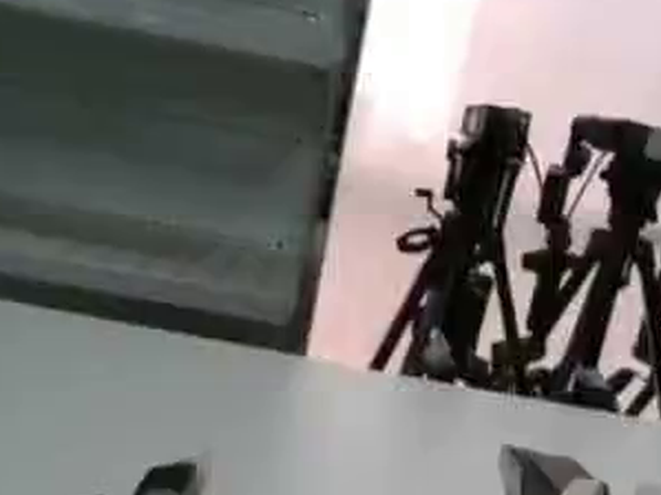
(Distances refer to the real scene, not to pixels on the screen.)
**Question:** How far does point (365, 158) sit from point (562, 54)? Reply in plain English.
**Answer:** 0.50 m

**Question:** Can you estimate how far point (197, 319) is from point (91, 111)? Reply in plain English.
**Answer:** ~0.42 m

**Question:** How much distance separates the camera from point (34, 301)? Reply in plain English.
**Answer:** Somewhere near 1.37 m.

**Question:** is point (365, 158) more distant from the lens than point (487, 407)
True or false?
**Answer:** true

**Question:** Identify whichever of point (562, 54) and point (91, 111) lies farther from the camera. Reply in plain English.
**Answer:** My answer is point (562, 54).

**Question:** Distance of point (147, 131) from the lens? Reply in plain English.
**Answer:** 1.37 m, roughly.

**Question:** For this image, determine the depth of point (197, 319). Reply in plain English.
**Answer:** Estimated at 1.38 m.

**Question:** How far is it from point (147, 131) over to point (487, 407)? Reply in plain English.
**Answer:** Looks like 0.99 m.

